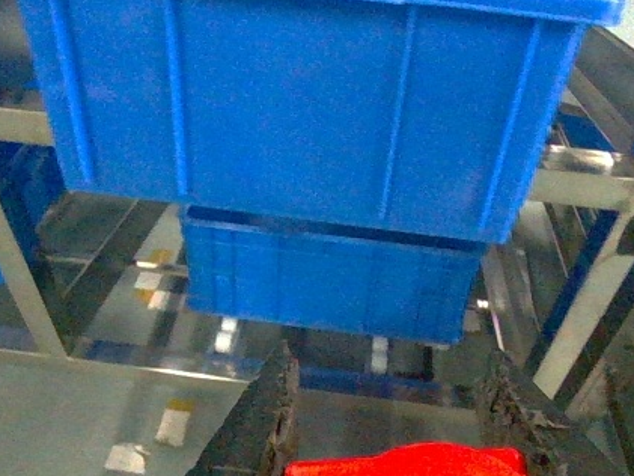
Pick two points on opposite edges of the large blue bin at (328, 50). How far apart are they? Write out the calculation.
True span ≈ 32.1 cm
Edge pixels: (20, 11), (567, 81)
Span in pixels = √((567 - 20)² + (81 - 11)²) = 551 px
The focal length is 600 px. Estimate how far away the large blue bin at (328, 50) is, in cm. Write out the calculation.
Distance from the camera = focal length · true span / span in pixels = 600 · 32.1 / 551 = 35.0 cm
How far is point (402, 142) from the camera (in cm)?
37.0
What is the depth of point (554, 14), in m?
0.308
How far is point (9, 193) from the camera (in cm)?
68.0
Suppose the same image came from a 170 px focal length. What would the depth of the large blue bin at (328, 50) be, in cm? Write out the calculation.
Distance from the camera = focal length · true span / span in pixels = 170 · 32.1 / 551 = 9.9 cm
